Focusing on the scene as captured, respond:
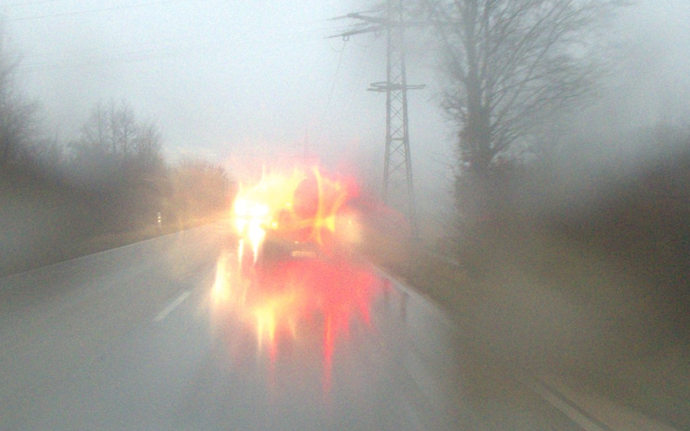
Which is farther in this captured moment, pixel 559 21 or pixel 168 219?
pixel 168 219

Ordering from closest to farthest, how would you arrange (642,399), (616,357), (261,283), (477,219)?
(642,399) → (616,357) → (261,283) → (477,219)

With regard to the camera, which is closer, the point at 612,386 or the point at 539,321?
the point at 612,386

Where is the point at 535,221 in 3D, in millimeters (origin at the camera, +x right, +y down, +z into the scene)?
(3915, 111, 18617)

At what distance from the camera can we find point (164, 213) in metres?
44.3

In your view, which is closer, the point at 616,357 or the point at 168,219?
the point at 616,357

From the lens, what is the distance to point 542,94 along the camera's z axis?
25.4 meters

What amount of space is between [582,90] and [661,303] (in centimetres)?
1277

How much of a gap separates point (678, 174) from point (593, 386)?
14.5ft

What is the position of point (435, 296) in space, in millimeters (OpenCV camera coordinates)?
(1578, 1346, 15698)

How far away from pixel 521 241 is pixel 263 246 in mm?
5747

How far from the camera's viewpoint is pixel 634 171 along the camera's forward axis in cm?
1342

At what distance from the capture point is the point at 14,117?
31.3 meters

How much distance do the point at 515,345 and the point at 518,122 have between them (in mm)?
15679

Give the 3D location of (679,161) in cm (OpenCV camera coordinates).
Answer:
(441, -68, 1200)

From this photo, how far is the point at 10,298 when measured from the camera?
13.9 meters

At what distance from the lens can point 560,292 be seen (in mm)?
16601

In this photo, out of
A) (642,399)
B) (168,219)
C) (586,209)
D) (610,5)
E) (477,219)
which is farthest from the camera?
(168,219)

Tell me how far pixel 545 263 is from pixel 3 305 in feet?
32.1

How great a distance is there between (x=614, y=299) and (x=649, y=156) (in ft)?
6.78

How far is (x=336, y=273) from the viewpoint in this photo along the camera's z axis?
17.7 metres

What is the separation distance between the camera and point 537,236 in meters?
17.5

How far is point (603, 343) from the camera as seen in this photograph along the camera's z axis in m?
10.4
